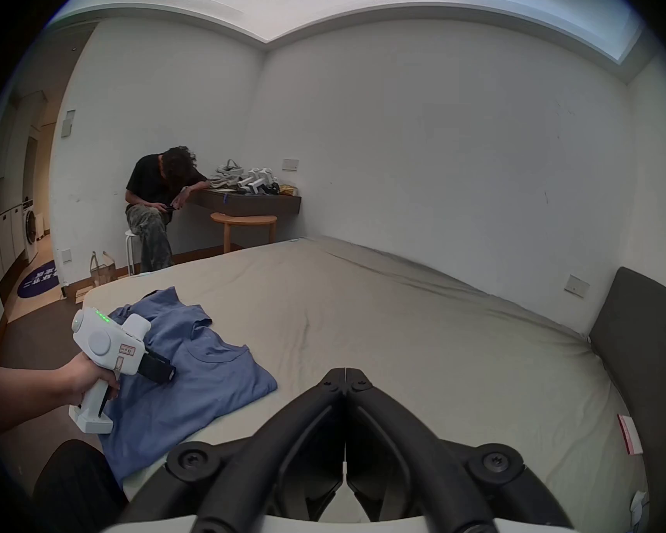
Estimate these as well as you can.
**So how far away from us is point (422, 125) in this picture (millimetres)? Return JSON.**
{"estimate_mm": 1088}

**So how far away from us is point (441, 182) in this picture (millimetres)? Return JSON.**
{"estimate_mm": 1114}

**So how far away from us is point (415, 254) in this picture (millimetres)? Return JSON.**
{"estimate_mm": 1295}

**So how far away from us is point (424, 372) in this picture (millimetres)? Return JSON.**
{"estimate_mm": 474}

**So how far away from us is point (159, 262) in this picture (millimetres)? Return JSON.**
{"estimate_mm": 1099}

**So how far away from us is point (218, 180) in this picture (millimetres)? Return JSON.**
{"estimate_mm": 1641}

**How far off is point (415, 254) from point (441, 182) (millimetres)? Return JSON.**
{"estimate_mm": 472}

